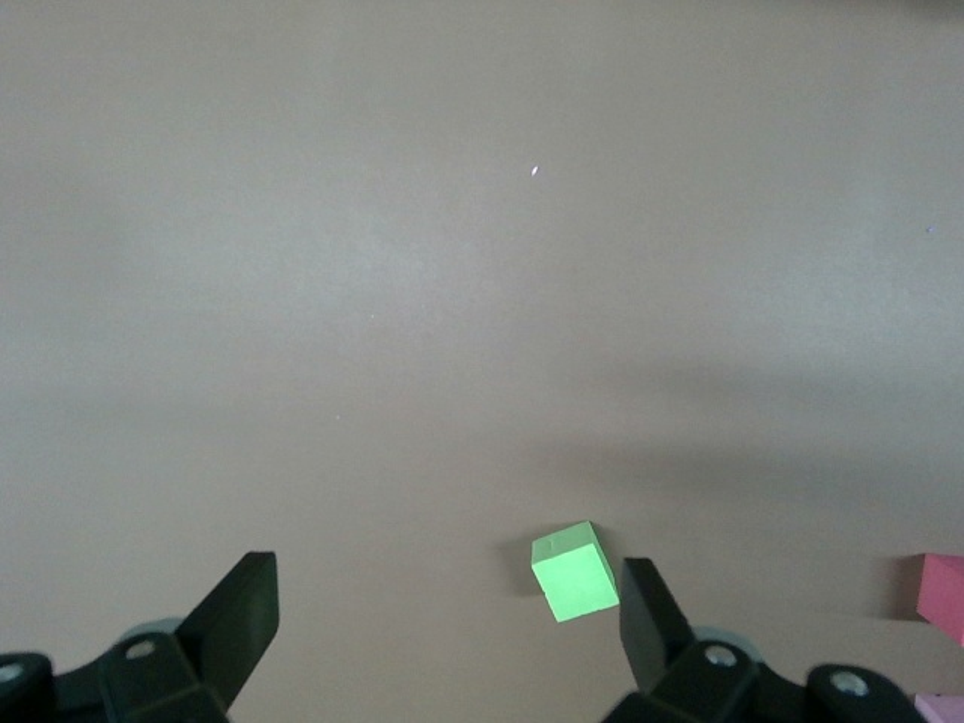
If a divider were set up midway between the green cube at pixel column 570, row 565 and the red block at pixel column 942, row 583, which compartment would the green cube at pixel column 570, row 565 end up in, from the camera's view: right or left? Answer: left
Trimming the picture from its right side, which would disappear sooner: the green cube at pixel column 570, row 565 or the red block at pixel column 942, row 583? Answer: the red block
